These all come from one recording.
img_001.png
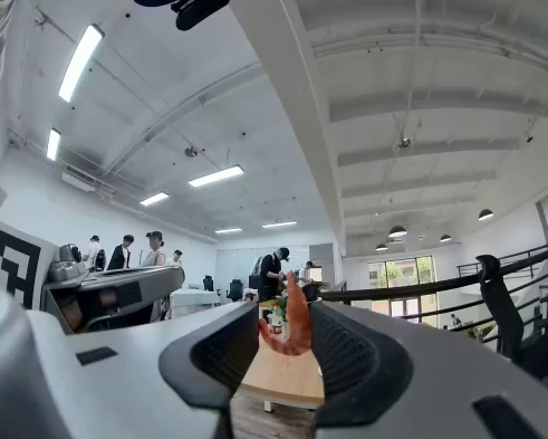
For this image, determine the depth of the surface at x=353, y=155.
3.73 meters

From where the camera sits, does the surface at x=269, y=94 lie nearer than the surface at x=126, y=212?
yes

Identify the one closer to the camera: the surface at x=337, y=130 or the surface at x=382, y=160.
the surface at x=337, y=130

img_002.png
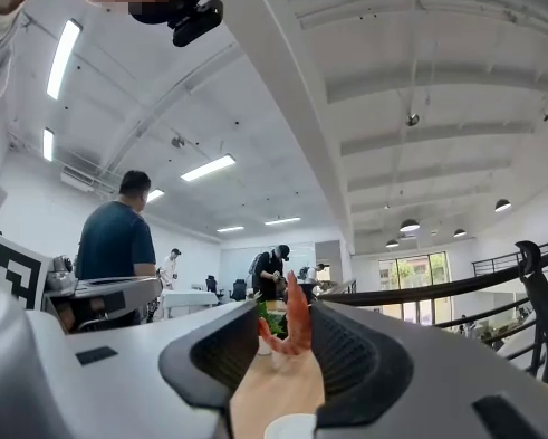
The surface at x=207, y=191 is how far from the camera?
5.33 meters

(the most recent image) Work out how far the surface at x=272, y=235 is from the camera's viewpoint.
6.84 meters

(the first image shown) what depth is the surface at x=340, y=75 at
1.93 meters

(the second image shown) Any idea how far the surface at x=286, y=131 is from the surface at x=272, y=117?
0.41 meters

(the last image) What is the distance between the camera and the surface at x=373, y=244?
6.39 meters

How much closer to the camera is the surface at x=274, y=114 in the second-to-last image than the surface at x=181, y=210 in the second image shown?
3.44 meters

